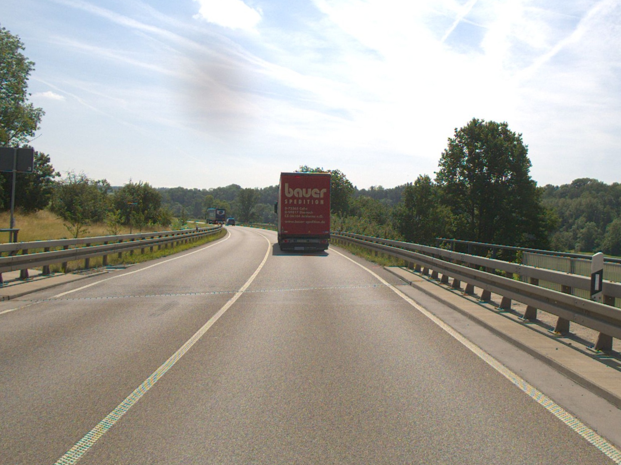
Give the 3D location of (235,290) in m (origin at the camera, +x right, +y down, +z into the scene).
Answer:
(-1.72, 1.27, 15.55)

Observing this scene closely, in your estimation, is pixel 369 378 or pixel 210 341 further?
pixel 210 341

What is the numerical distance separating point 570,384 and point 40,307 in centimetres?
935

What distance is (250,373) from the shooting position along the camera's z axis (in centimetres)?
686

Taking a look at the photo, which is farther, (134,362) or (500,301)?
(500,301)

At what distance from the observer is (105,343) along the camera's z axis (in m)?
8.63

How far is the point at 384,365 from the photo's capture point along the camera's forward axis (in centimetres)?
733

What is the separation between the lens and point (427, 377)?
6.76 metres

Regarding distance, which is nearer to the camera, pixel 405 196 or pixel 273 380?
pixel 273 380

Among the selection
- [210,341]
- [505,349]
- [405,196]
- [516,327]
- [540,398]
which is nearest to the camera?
[540,398]

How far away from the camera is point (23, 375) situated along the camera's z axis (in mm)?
6772

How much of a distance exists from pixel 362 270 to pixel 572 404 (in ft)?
53.4

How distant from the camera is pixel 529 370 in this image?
23.3 feet

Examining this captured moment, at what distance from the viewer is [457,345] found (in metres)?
8.52

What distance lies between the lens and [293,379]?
6669 millimetres

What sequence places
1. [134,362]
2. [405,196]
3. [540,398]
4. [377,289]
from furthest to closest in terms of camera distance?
1. [405,196]
2. [377,289]
3. [134,362]
4. [540,398]

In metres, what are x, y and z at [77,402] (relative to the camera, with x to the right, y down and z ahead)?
(-1.99, 1.39, 5.85)

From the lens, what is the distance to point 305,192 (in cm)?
3341

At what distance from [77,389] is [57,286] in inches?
402

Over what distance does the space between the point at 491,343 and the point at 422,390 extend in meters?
2.82

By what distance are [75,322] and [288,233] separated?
2331 centimetres

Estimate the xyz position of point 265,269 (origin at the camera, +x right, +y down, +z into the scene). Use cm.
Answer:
(-146, 115, 2197)

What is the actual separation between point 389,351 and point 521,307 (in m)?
4.76
